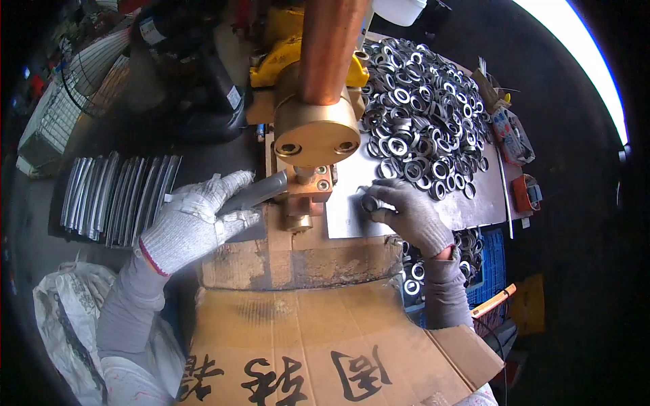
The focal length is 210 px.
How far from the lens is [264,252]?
1.321 ft

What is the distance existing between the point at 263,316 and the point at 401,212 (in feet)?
0.998

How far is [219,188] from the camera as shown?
0.236 metres

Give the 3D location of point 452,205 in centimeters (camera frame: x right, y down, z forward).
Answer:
(40.1, 1.6, 51.6)

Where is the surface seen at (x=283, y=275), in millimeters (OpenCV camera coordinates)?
(-67, 155, 404)

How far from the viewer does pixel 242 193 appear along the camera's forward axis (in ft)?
0.933

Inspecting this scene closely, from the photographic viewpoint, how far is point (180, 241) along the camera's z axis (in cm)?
19.8

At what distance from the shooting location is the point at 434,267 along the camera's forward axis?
0.308 meters

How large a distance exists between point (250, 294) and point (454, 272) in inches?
15.47

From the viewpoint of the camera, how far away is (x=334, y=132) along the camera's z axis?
113 millimetres

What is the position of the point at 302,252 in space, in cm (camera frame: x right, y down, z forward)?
(-2.7, 10.8, 41.8)

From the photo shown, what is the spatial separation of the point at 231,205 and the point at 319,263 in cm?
23.1

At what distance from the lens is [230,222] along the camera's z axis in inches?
9.67

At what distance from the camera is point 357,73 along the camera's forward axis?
0.133 m

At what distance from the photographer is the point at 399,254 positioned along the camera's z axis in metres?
0.444

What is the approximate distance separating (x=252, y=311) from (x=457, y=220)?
577 mm
